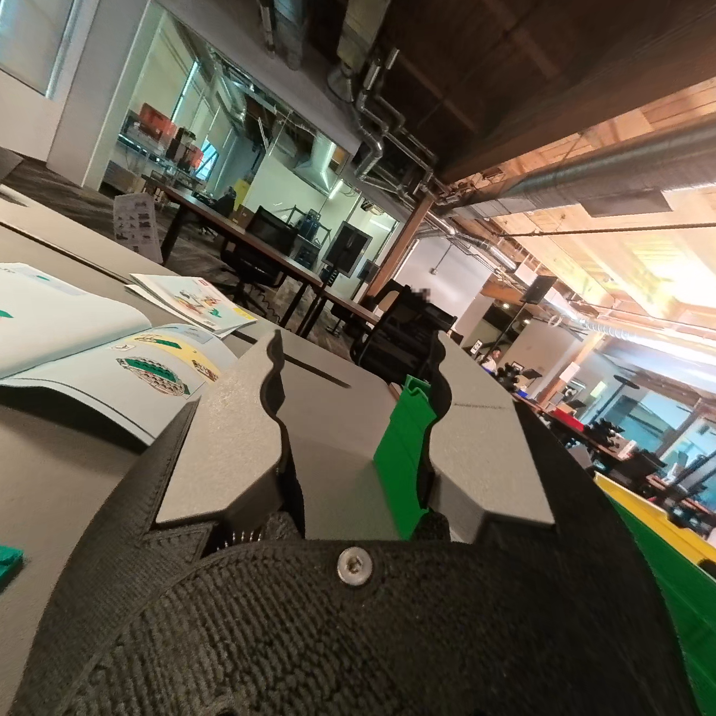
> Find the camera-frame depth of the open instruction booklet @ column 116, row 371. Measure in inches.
7.8 inches.
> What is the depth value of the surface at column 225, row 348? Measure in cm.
32.9 centimetres from the camera.
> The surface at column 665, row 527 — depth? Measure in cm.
Roughly 46.5 centimetres from the viewpoint.
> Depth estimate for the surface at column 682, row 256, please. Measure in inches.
Approximately 156.8 inches.
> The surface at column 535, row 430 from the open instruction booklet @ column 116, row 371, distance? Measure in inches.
They're about 9.4 inches apart.
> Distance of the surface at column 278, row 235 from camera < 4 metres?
Yes
